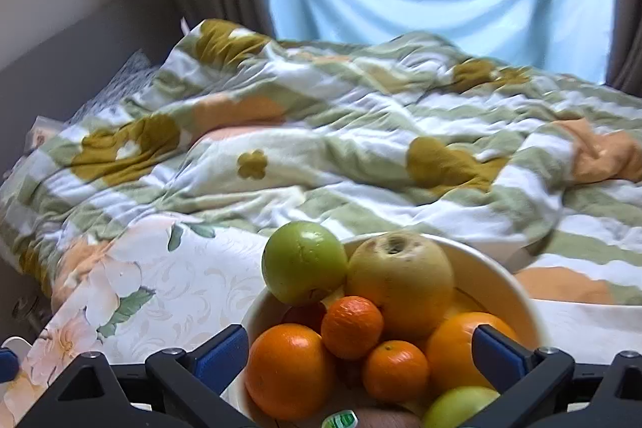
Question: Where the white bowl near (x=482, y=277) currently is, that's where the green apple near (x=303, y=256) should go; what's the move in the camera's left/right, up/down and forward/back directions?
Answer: Right: 11.7 cm; down: 1.6 cm; forward: 3.0 cm.

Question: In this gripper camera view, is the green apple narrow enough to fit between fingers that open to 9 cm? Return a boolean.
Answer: True

